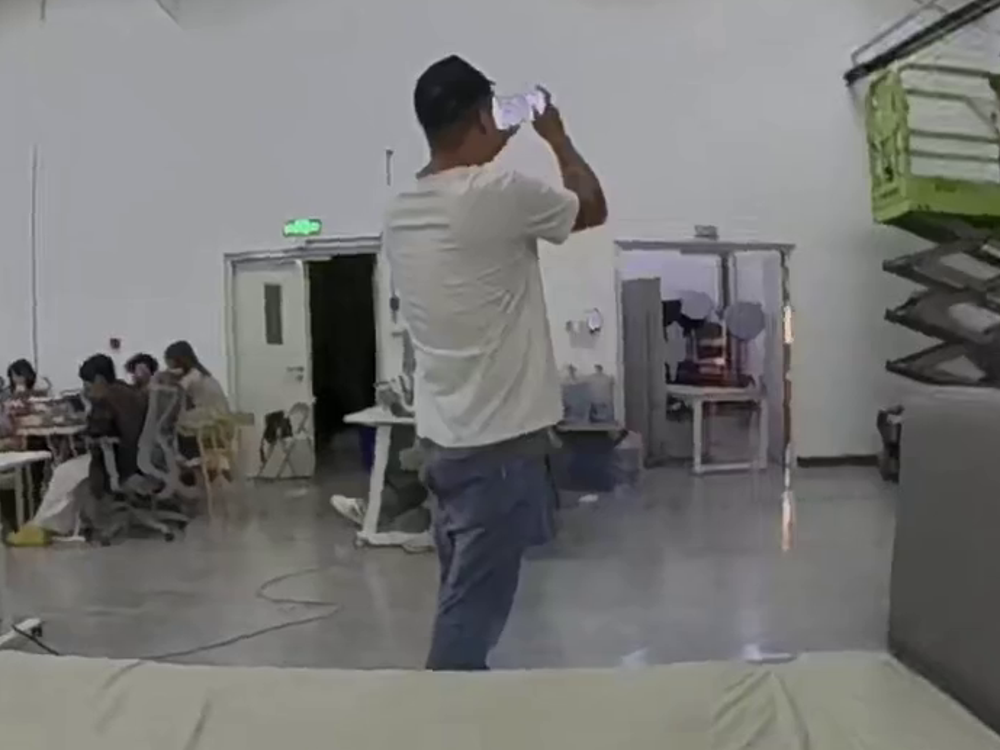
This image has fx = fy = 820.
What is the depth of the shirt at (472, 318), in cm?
187.6
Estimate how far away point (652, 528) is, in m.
4.974
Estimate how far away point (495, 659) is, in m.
2.877
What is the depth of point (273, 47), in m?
6.950
